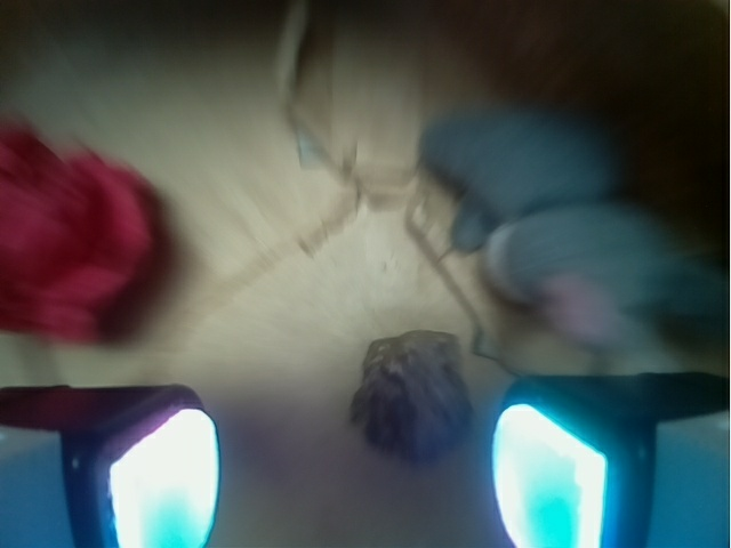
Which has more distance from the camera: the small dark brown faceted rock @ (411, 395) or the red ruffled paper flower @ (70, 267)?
small dark brown faceted rock
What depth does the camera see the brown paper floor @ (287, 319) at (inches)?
4.2
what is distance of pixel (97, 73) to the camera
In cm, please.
10.3
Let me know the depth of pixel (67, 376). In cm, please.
10.0
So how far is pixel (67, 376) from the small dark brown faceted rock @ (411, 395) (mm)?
96
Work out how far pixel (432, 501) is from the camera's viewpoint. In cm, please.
10.2
